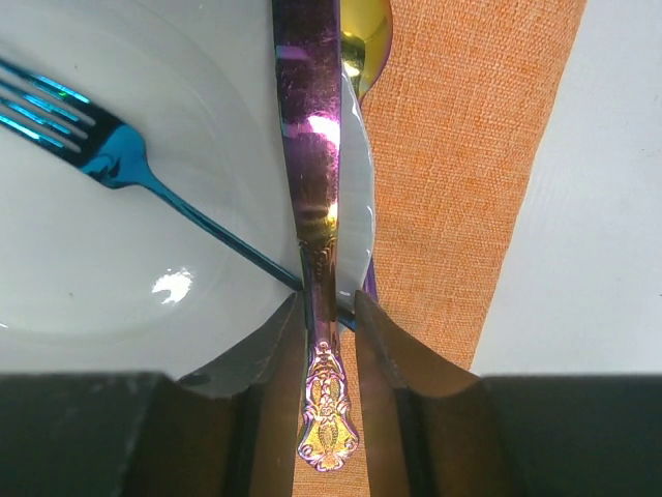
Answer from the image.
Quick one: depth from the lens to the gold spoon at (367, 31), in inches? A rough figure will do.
Looks like 6 in.
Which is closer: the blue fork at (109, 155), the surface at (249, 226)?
The blue fork at (109, 155), by the look of it.
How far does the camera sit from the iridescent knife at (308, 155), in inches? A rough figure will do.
Maybe 5 in.
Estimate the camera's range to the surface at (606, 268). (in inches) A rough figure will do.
Looks like 9 in.
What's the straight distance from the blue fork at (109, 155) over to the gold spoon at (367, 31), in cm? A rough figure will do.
roughly 10 cm
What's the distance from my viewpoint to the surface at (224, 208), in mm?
162 mm from the camera.
